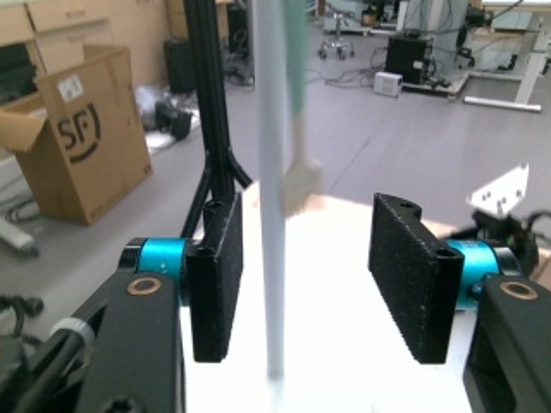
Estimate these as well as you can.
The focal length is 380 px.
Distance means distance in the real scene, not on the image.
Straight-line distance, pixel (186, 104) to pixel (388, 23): 3.8 m.
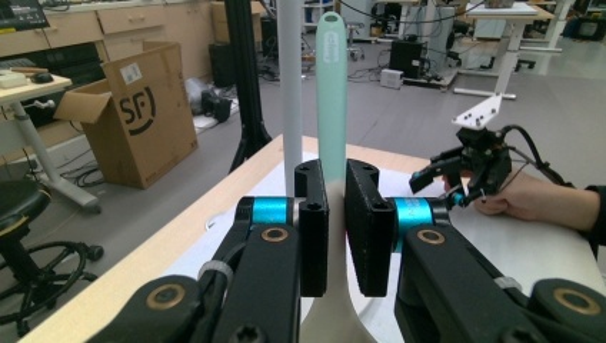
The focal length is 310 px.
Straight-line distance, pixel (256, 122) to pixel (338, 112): 1.4 m.
